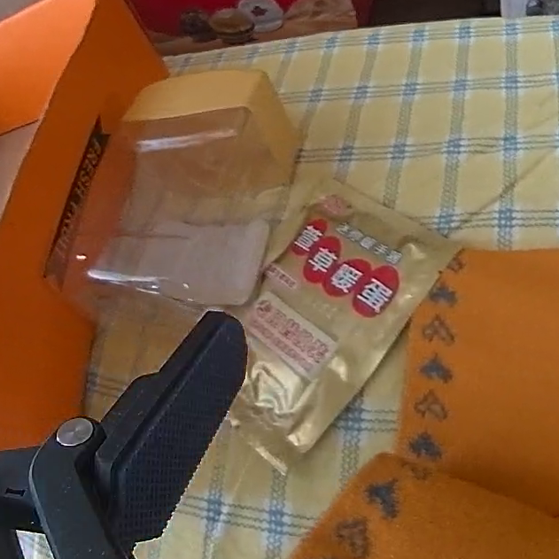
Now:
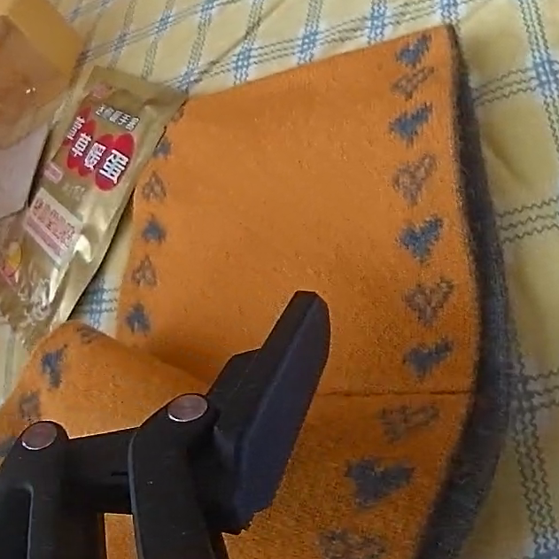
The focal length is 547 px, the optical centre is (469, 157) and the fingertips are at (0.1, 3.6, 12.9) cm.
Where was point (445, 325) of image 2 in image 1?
out of view
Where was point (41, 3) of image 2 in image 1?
[270, 95]
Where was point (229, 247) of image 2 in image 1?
[524, 395]
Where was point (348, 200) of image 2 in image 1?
out of view
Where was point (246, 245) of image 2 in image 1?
[541, 395]
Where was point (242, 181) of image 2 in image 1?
[539, 343]
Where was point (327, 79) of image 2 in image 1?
out of view
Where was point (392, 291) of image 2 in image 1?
out of view
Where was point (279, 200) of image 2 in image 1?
out of view
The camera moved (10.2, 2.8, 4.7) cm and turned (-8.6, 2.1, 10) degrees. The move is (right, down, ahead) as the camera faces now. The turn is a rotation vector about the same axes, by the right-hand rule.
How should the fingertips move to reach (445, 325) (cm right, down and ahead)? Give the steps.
Match in image 1: out of view, so can't triangulate
Estimated depth: about 13.1 cm
Right of the camera = (x - centre x) * depth / focal length = (445 - 469) * 13.1 / 547 = -0.6 cm
Down from the camera = (y - centre y) * depth / focal length = (325 - 157) * 13.1 / 547 = 4.0 cm
Offset = (right, down, depth) - fingertips = (-0.6, 4.0, 13.1) - (0.1, 3.6, 12.9) = (-0.7, 0.4, 0.2) cm
Between the fingers? yes
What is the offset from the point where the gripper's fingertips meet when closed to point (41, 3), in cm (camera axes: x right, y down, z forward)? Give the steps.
Match in image 1: (270, 95)
Lens distortion: too large to triangulate
Estimated depth: about 20.0 cm
Right of the camera: about -21.1 cm
Down from the camera: about -7.6 cm
Offset = (right, down, depth) - fingertips = (-21.1, -7.6, 20.0) - (0.1, 3.6, 12.9) = (-21.2, -11.2, 7.1) cm
Between the fingers? no
